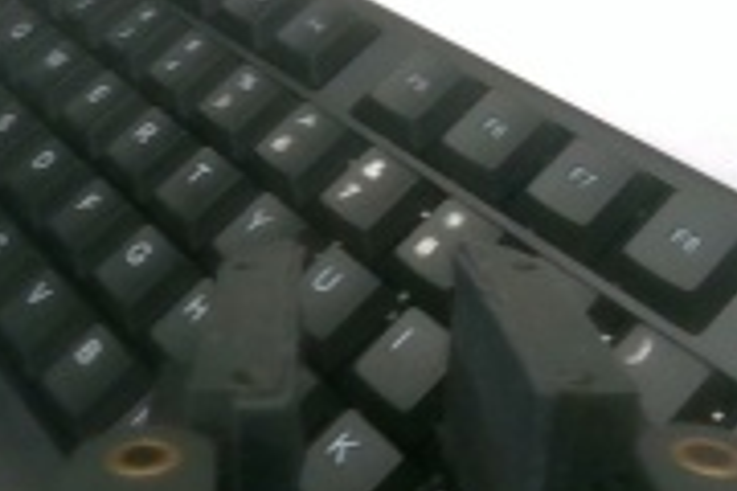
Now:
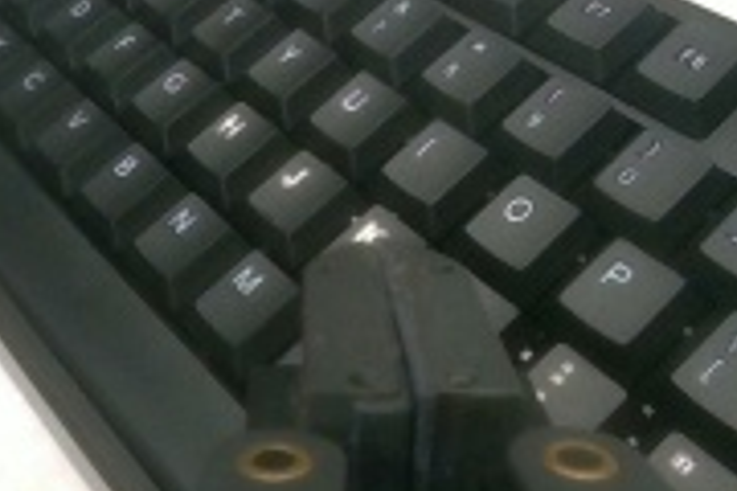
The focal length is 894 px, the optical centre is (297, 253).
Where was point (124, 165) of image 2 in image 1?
[86, 348]
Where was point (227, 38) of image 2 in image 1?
[192, 201]
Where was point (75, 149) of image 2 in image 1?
[36, 326]
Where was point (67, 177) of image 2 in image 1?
[28, 357]
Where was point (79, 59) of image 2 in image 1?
[42, 217]
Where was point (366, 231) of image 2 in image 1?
[337, 438]
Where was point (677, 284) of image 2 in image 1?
out of view
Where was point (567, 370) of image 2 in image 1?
out of view
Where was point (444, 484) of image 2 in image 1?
on the gripper
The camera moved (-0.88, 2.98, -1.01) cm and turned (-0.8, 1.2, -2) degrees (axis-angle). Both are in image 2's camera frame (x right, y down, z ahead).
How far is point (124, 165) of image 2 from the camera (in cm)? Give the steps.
In image 1: (86, 348)
Lens distortion: small
With the camera's turn undone = (86, 348) rotated by (0.8, -1.2, 2) degrees = (63, 328)
Shift in y = 328 − 165 = 163 px
Pixels from centre = 328 − 253 = 75 px
Depth = (focal length × move down − pixels from centre × move ahead) ÷ shift = (894 × 2.98 − 75 × (-1.01)) ÷ 163 = (2664.12 − (-75.75)) ÷ 163 = 2739.87 ÷ 163 = 16.8 cm
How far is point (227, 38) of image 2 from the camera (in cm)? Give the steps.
In image 1: (192, 201)
Lens distortion: small
With the camera's turn undone = (192, 201) rotated by (0.8, -1.2, 2) degrees = (175, 184)
Shift in y = 184 − 38 = 146 px
Pixels from centre = 184 − 253 = -69 px
Depth = (focal length × move down − pixels from centre × move ahead) ÷ shift = (894 × 2.98 − (-69) × (-1.01)) ÷ 146 = (2664.12 − 69.69) ÷ 146 = 2594.43 ÷ 146 = 17.8 cm
